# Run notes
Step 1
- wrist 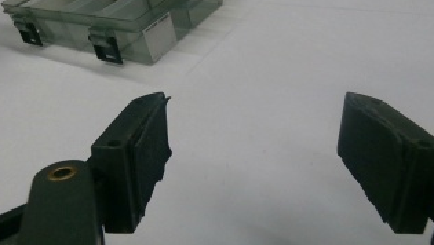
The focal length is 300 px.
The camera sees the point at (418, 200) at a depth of 72 millimetres.
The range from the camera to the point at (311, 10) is 278 millimetres.
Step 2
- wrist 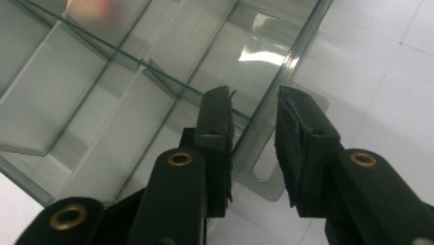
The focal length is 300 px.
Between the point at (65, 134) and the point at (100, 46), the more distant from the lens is the point at (65, 134).
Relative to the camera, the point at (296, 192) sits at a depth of 79 millimetres.
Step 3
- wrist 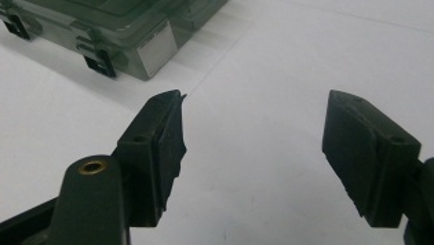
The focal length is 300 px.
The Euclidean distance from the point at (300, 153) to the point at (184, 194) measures 69 millimetres.
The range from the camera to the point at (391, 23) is 225 millimetres.
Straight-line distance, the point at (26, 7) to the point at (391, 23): 289 millimetres.
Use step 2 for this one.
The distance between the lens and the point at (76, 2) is 133 millimetres.
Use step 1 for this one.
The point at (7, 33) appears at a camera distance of 357 millimetres.
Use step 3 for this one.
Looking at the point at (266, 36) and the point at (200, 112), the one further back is the point at (266, 36).
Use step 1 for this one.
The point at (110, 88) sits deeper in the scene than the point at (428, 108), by 68 millimetres.
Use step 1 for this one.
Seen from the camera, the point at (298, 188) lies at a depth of 147 millimetres.
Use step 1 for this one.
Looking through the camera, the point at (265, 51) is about 238 millimetres away.
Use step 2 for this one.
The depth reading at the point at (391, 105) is 132 millimetres.
